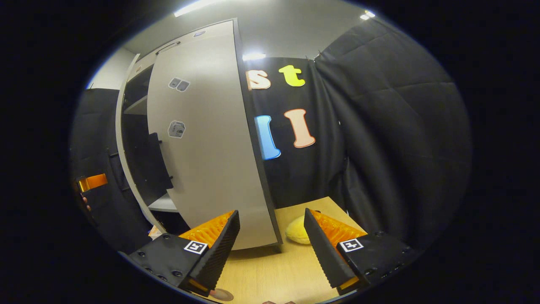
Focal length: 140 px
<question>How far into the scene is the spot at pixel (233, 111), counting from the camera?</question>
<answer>0.261 m, roughly.</answer>
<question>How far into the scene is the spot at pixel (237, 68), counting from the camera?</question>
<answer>0.241 m, roughly.</answer>
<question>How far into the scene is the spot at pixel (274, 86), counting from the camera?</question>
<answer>0.902 m, roughly.</answer>
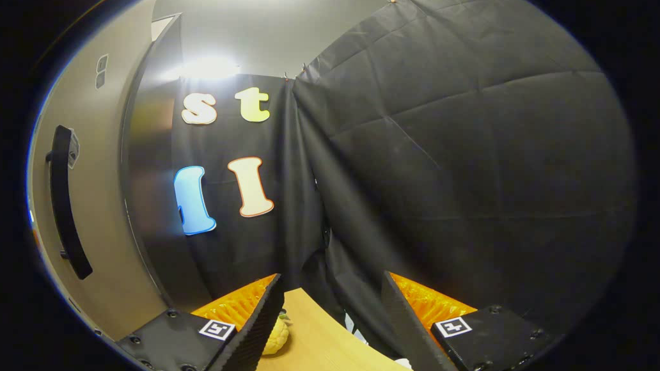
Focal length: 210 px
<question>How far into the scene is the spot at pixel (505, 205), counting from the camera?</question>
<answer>0.366 m, roughly.</answer>
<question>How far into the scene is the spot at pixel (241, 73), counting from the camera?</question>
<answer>1.038 m, roughly.</answer>
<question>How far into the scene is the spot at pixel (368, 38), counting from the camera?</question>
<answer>0.646 m, roughly.</answer>
